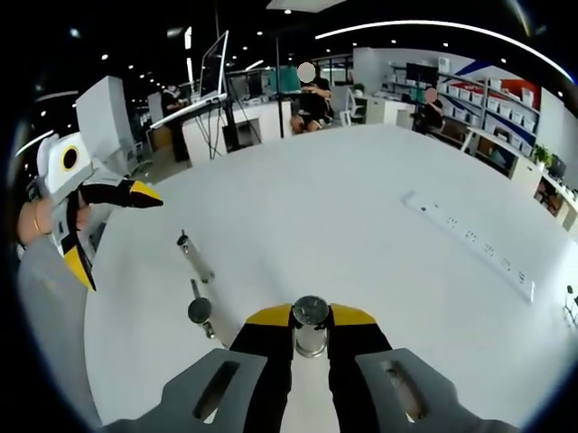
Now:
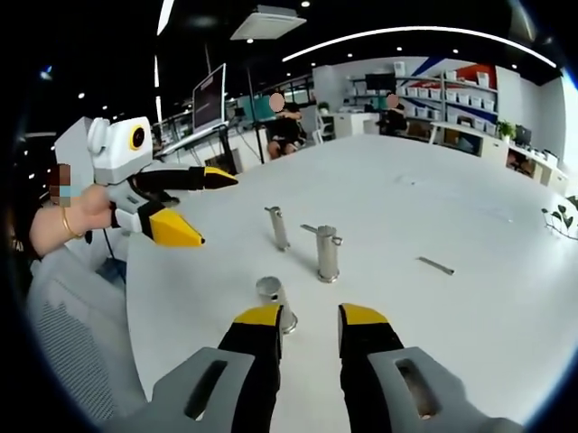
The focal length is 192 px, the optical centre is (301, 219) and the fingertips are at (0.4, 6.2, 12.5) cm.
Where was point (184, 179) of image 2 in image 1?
[115, 195]
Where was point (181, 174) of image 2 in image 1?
[112, 190]
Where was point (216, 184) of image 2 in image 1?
[143, 203]
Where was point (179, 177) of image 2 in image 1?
[110, 192]
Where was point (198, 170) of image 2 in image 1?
[126, 186]
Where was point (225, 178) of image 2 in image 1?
[150, 198]
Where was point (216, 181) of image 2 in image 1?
[143, 200]
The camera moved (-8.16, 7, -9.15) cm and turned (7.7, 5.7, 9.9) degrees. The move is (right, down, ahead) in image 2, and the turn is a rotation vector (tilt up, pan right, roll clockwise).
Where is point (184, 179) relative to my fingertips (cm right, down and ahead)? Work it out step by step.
In image 1: (115, 195)
Lens distortion: too large to triangulate
Estimated depth ≈ 19.7 cm
Right of the camera ≈ -14.1 cm
Down from the camera ≈ -4.8 cm
From the fingertips = (right, down, depth) - fingertips = (-14.1, -4.8, 19.7) - (0.4, 6.2, 12.5) = (-14.5, -11.0, 7.2) cm
Between the fingers? no
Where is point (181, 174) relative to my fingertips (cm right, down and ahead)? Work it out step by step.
In image 1: (112, 190)
Lens distortion: too large to triangulate
Estimated depth ≈ 19.4 cm
Right of the camera ≈ -14.4 cm
Down from the camera ≈ -5.4 cm
From the fingertips = (right, down, depth) - fingertips = (-14.4, -5.4, 19.4) - (0.4, 6.2, 12.5) = (-14.8, -11.6, 6.9) cm
Between the fingers? no
